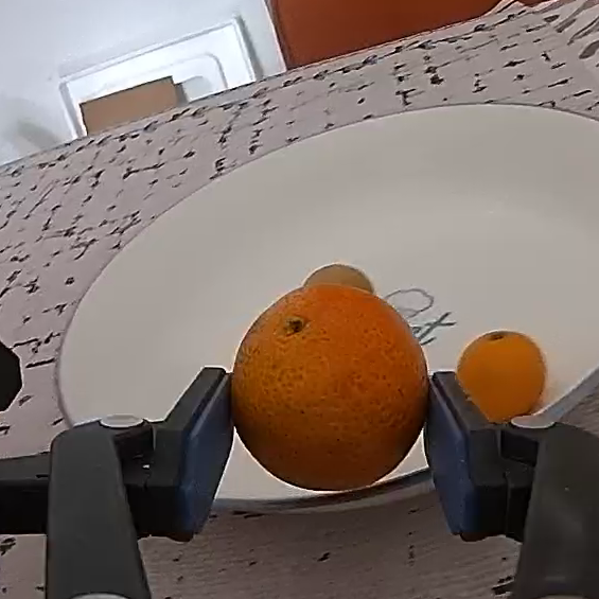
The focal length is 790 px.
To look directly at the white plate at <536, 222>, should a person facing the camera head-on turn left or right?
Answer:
Left
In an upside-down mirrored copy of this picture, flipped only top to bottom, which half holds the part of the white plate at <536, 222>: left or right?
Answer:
Right
